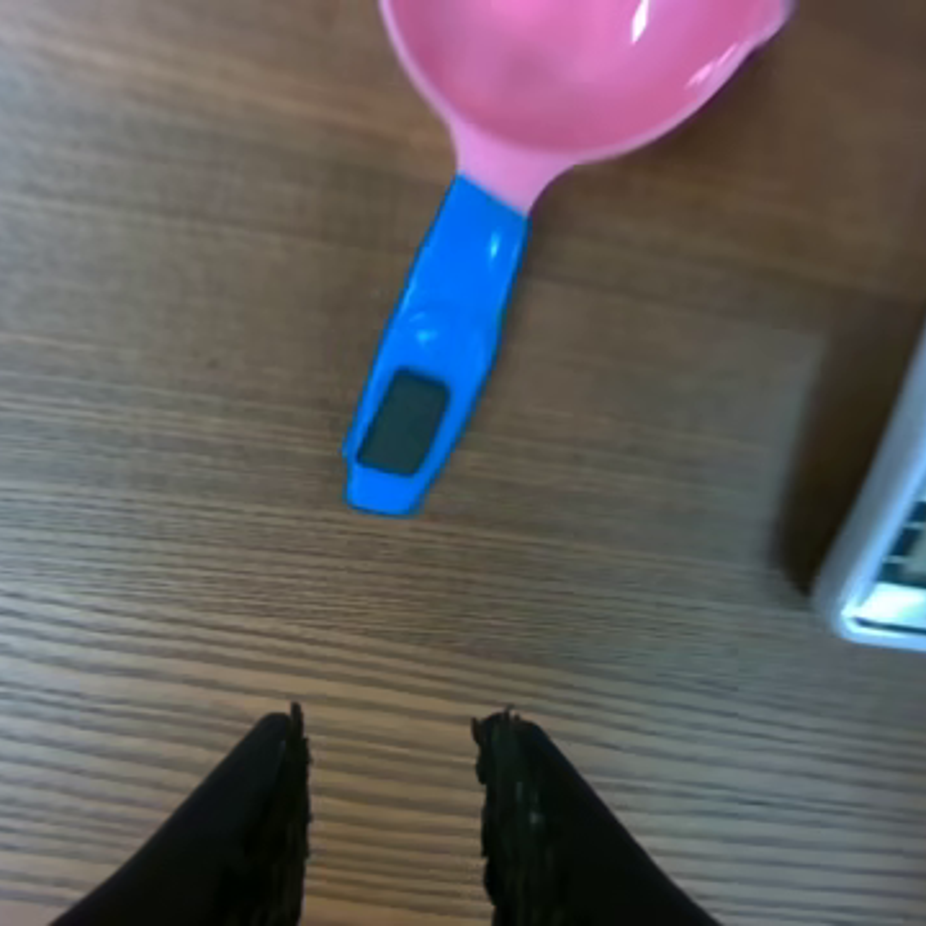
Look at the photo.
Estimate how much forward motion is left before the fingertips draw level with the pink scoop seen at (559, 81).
11.4cm along the approach axis.
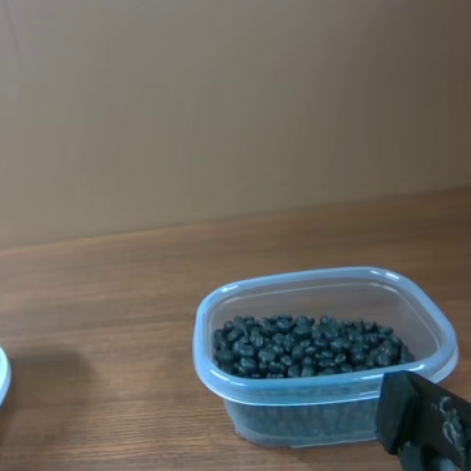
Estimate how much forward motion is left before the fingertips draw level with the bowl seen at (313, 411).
11.5cm along the approach axis.
